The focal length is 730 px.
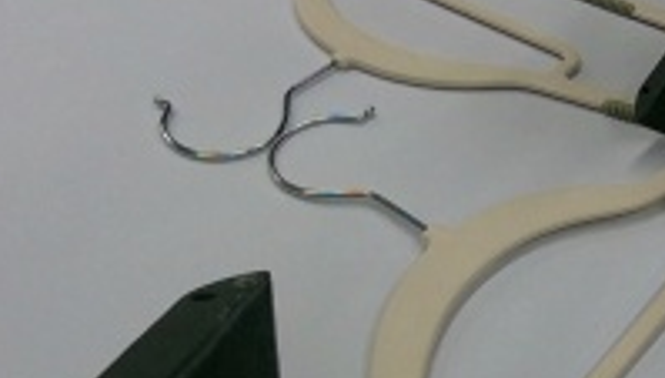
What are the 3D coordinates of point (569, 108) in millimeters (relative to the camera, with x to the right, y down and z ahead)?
(97, -33, 290)

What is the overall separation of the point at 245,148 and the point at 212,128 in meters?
0.018

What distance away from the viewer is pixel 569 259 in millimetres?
230

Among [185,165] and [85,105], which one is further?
[85,105]

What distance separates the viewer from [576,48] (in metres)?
0.322

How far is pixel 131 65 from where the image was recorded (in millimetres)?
326

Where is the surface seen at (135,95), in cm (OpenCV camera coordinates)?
(-7.5, -3.6, 31.0)

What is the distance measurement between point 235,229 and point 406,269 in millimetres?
59

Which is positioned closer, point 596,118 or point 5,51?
point 596,118

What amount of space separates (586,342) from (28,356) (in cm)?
16.0

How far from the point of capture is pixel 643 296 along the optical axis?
0.216m

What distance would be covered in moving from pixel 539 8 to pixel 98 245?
226 millimetres

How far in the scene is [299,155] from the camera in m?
0.277

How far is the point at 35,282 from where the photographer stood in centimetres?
23.9

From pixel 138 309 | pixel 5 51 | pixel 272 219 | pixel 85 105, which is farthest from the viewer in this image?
pixel 5 51

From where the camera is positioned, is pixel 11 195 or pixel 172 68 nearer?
pixel 11 195

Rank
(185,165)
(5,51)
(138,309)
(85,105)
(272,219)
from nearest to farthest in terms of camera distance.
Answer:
(138,309), (272,219), (185,165), (85,105), (5,51)

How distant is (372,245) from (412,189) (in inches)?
1.21

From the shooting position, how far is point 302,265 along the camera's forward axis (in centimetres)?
23.6

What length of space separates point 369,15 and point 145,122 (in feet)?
0.380

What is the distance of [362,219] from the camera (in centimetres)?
25.0

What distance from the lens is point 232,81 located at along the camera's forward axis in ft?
1.033

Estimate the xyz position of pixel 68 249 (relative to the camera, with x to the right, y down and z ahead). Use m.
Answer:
(-0.082, 0.020, 0.249)
